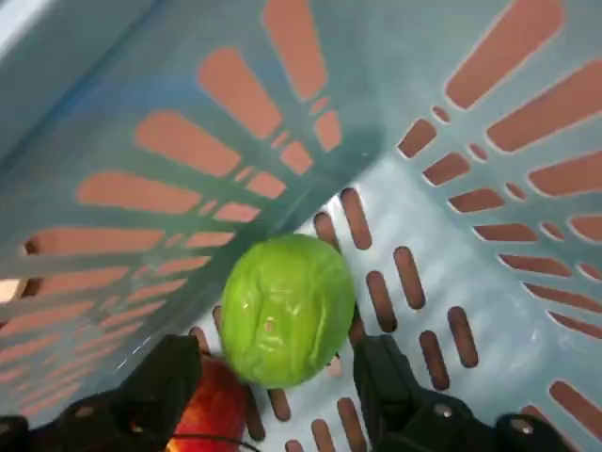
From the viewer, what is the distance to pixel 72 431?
85 mm

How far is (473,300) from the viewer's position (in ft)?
0.693

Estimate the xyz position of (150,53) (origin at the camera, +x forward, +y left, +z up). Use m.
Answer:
(0.065, 0.027, 0.032)

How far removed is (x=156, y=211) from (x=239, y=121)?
0.038 metres

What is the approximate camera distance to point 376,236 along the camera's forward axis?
0.217 metres

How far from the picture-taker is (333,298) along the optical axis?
169 mm

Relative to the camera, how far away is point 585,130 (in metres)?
0.085

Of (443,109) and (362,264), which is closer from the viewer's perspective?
(443,109)

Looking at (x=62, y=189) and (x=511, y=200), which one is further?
(x=511, y=200)

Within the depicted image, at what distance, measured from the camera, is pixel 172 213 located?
12.1 centimetres

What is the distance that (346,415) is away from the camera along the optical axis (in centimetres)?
22.3

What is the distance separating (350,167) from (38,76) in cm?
17.5

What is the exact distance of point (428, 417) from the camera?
8.9 cm

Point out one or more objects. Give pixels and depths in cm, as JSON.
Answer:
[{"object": "red apple", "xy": [213, 410], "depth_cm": 18.4}, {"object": "green apple", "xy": [285, 312], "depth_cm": 15.5}]

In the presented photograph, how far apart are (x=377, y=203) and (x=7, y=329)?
0.580 ft

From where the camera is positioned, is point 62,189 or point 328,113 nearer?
point 62,189

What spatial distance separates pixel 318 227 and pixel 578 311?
13.4 cm

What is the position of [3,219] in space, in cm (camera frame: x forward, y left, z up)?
(7.2, 6.0, 0.2)
